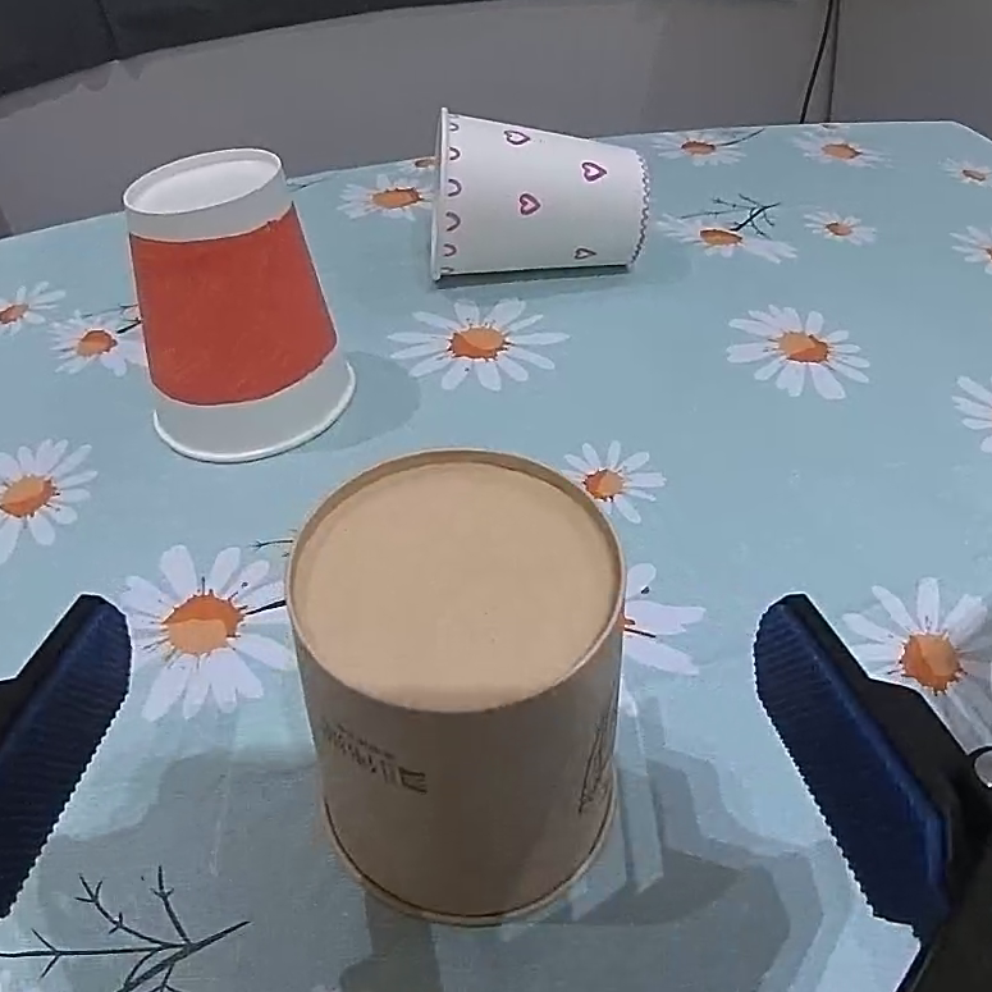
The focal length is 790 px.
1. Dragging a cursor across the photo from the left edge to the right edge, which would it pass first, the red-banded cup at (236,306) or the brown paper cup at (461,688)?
the red-banded cup
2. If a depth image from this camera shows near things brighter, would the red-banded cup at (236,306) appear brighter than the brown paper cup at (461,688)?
no
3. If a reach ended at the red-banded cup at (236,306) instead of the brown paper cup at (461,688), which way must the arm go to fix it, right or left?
right
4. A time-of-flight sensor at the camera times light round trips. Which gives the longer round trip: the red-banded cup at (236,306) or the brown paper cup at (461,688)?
the red-banded cup
